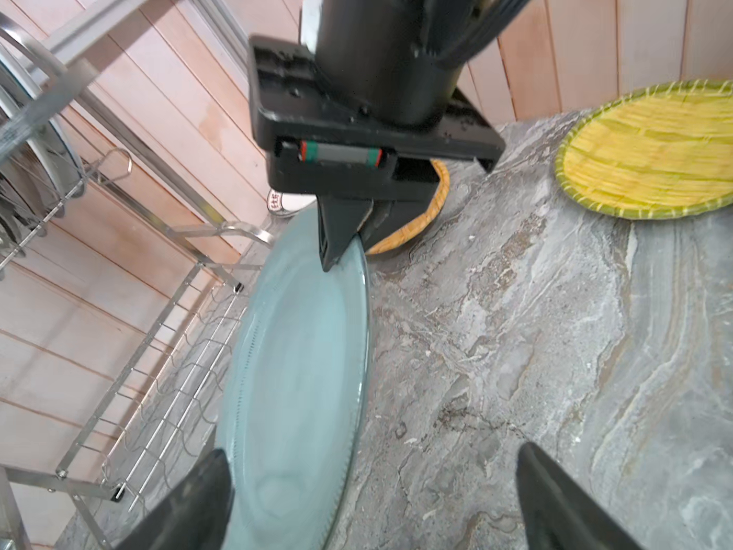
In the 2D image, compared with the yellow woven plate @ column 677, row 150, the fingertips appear lower.
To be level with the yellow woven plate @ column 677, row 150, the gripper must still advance 11.4 in.
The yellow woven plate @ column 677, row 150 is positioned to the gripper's right.
